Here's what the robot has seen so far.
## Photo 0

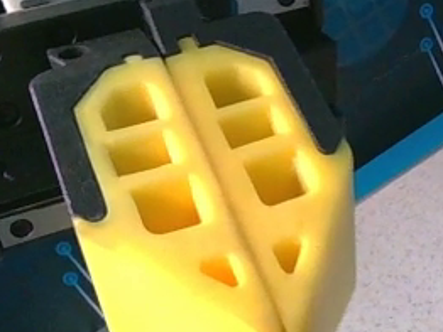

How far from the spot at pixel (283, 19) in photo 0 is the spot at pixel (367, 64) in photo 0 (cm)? about 67.8 cm
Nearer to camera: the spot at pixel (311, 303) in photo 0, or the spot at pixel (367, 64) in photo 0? the spot at pixel (311, 303) in photo 0
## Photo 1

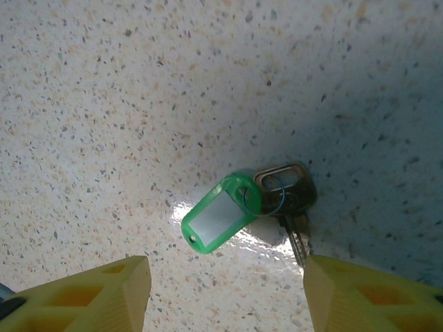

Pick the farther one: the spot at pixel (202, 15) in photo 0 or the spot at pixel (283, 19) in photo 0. the spot at pixel (283, 19) in photo 0
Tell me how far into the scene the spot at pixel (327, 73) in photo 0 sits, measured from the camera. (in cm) about 17.6 cm
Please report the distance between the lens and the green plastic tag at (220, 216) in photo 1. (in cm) about 12.2 cm
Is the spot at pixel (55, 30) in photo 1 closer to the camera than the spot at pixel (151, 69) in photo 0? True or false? false
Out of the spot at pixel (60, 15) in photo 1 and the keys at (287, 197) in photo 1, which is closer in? the keys at (287, 197) in photo 1
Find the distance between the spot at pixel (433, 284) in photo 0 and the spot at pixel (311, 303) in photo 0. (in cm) about 56.2 cm
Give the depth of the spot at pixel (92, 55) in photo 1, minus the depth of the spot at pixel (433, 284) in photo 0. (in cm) -48.1 cm
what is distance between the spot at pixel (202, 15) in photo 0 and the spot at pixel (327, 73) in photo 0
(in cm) about 4.8 cm
